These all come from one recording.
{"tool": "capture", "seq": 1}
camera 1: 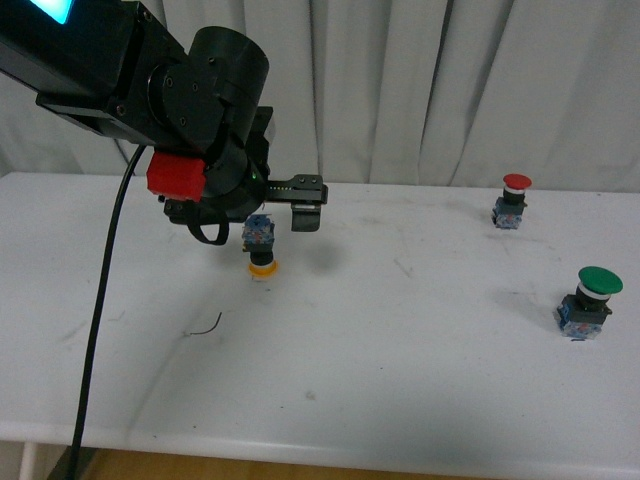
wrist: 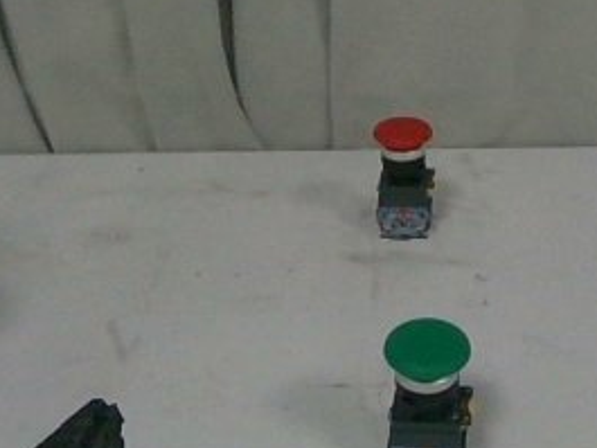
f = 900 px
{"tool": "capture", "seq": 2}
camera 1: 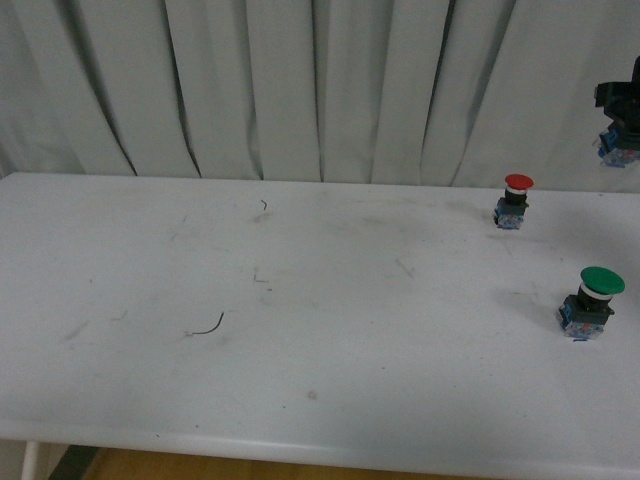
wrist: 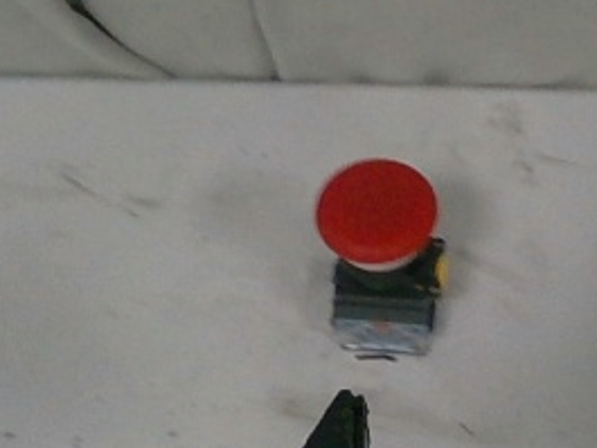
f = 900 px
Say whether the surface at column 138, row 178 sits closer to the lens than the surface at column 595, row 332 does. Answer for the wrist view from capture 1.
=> no
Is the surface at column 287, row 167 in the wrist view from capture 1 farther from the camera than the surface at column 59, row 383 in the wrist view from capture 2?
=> yes
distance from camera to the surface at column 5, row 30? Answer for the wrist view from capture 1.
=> 67.7 cm
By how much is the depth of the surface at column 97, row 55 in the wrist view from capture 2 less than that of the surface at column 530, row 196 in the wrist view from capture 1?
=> 24.3 cm
